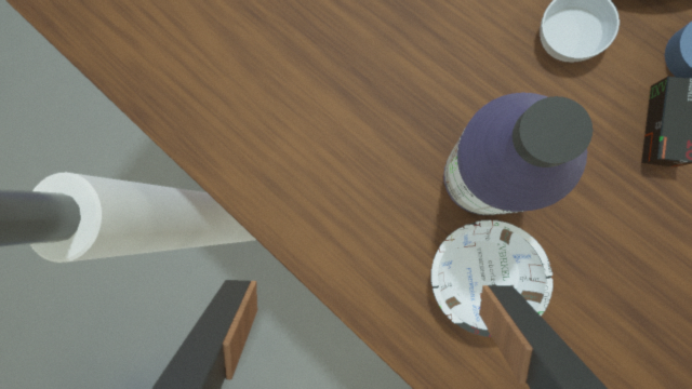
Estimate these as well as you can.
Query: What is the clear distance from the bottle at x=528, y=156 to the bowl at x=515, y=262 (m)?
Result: 0.005 meters
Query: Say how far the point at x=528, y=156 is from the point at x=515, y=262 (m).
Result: 0.177 meters
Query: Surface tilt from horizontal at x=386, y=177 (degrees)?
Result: 0 deg
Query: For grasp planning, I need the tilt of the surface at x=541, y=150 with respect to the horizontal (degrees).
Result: 0 deg
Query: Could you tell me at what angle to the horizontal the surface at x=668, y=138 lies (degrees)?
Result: 0 deg
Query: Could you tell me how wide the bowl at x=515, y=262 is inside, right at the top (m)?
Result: 0.080 meters
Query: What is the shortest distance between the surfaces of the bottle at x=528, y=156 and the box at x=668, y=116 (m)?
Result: 0.090 meters
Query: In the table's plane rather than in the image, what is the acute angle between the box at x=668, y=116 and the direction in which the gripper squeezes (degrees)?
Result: 82 deg
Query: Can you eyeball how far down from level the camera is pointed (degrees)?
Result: 80 deg
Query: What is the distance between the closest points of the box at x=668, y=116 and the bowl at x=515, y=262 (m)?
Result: 0.113 meters
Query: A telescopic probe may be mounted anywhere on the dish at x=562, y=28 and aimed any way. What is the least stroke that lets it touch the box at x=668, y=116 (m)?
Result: 0.048 meters
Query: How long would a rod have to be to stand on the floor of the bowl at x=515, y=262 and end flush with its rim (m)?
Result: 0.027 meters
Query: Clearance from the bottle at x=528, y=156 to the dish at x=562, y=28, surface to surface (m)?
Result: 0.079 meters
